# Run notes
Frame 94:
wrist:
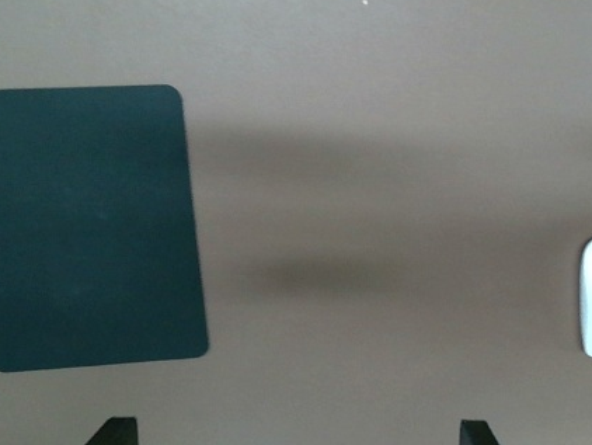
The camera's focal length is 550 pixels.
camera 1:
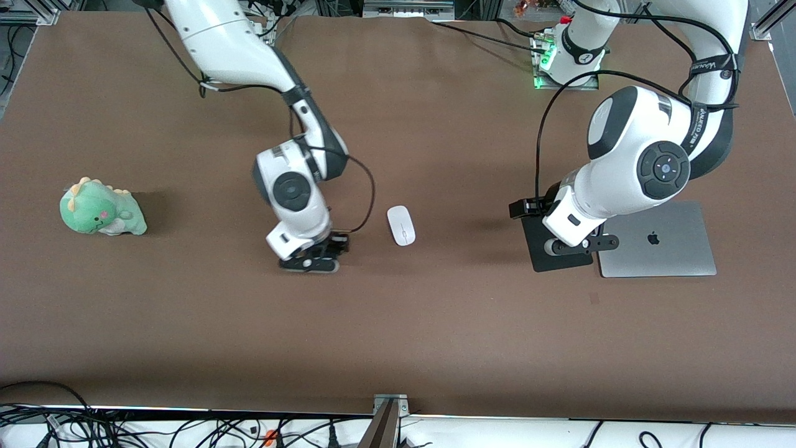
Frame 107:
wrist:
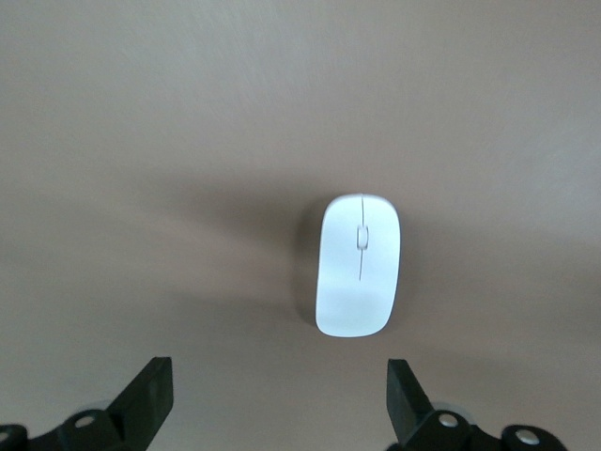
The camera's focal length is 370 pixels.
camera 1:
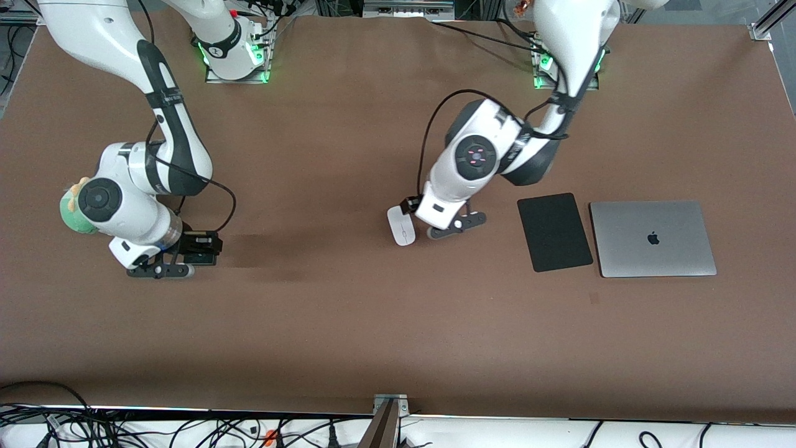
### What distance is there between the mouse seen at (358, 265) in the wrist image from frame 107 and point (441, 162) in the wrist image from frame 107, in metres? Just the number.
0.097

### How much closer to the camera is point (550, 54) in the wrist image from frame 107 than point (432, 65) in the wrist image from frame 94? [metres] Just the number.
0.123

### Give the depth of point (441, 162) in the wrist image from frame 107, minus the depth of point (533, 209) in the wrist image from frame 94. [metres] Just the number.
-0.142

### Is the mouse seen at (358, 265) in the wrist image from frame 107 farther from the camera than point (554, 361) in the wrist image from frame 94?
No

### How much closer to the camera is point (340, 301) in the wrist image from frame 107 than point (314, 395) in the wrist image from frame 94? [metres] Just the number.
0.173

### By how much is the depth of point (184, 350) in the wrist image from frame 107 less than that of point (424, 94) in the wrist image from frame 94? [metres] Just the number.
0.087

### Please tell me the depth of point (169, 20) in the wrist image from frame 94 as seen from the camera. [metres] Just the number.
0.356

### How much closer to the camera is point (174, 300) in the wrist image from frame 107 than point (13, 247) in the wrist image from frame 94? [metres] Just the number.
0.119

